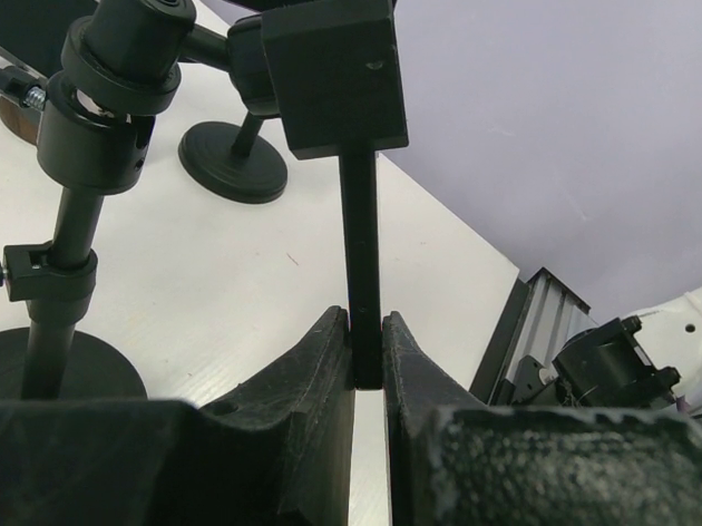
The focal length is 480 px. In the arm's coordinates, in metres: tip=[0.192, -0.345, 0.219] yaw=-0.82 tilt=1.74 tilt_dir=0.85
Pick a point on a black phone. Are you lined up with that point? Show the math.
Black phone: at (21, 19)
Going straight down, the gripper lands: below the image
Offset right in the image ≈ -0.246 m
Offset up in the image ≈ 0.284 m
Image right, in the arm's axes = (cos(yaw), sin(yaw)) = (cos(-0.82), sin(-0.82)) = (0.682, -0.731)
Image up, in the arm's axes = (-sin(yaw), cos(yaw)) = (0.731, 0.682)
Move = offset right × image right + offset up × image up = -0.246 × (0.682, -0.731) + 0.284 × (0.731, 0.682) = (0.040, 0.374) m
Target = tip + move = (0.192, -0.345) + (0.040, 0.374) = (0.232, 0.029) m
Length of the move = √(0.040² + 0.374²) = 0.376 m
Lined up (within 0.02 m)? 0.376 ≥ 0.02, so no
